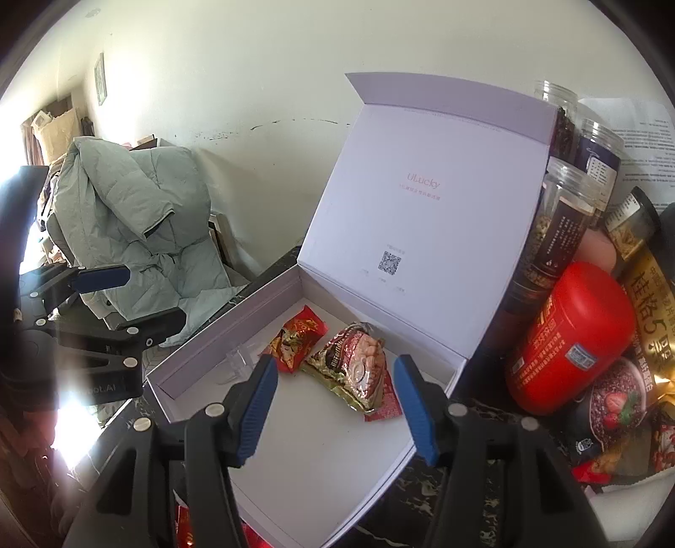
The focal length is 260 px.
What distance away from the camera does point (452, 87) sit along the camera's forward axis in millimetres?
168

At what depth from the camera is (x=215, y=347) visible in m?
0.26

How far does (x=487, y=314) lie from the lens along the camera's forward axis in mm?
200

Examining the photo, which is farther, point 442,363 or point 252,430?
point 442,363

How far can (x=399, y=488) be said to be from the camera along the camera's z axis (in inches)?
7.07

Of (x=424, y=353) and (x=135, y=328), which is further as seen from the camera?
(x=424, y=353)

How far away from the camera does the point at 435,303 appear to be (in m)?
0.23

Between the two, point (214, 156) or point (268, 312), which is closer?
point (268, 312)

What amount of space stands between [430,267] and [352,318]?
0.11m

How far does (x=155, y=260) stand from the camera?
1.991ft

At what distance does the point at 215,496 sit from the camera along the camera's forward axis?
0.04 metres

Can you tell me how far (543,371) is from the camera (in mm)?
178

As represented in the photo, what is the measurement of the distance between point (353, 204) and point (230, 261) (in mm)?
737

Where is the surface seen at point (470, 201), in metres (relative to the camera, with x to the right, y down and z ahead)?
(0.125, -0.084, 0.206)

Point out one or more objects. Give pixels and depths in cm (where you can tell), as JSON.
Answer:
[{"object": "gold snack packet", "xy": [359, 371], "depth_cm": 22.2}, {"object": "white box", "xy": [220, 333], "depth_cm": 26.3}, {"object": "red canister", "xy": [570, 337]}, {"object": "green jacket", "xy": [135, 219], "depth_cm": 49.5}, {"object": "red candy packet", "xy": [298, 337], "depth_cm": 27.2}]

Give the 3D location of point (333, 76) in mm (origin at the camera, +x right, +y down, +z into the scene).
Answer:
(-2, -361, 324)

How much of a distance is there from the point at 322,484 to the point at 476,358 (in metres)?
0.22

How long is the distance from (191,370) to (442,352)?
26.3cm
